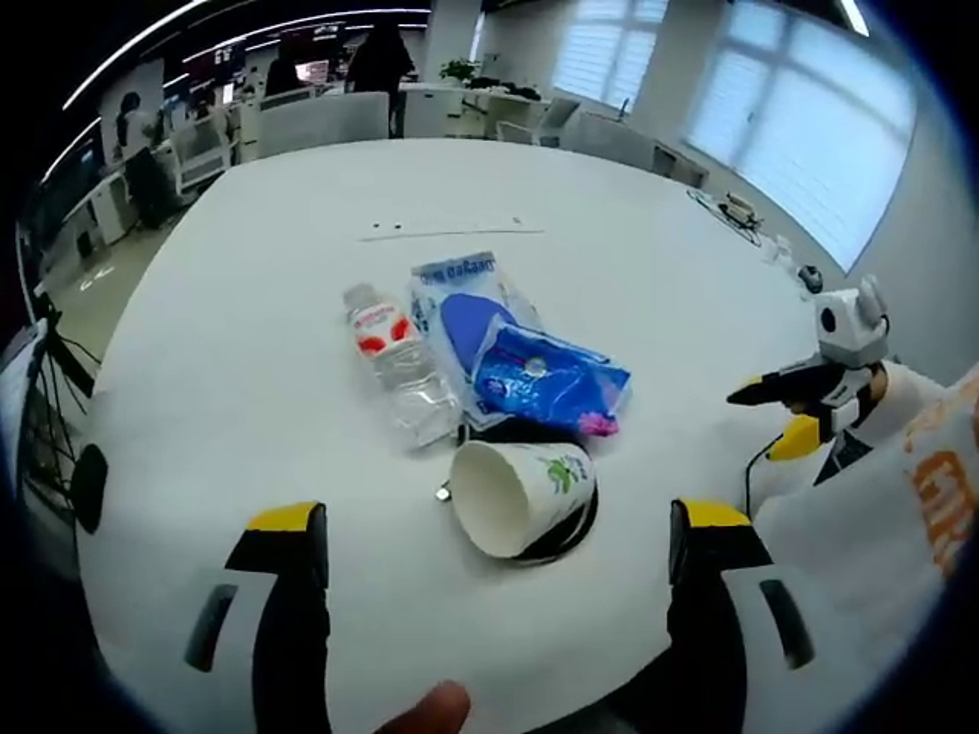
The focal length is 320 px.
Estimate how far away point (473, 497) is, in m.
0.190
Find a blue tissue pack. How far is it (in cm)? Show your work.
Location: (539, 378)
Edges: (478, 355), (617, 408)
Span in the image = √((617 − 478)² + (408 − 355)²) = 149 px
Actual span ≈ 13.1 cm
Distance from the camera = focal length × actual span / span in the image = 320 × 13.1 / 149 = 28.1 cm
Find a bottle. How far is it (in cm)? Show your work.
Location: (422, 404)
Edges: (375, 373), (427, 347)
Span in the image = √((427 − 375)² + (373 − 347)²) = 58 px
Actual span ≈ 4.5 cm
Distance from the camera = focal length × actual span / span in the image = 320 × 4.5 / 58 = 24.8 cm
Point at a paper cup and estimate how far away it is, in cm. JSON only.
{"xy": [514, 490], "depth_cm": 16.4}
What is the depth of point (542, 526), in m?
0.165
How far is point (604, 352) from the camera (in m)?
0.355
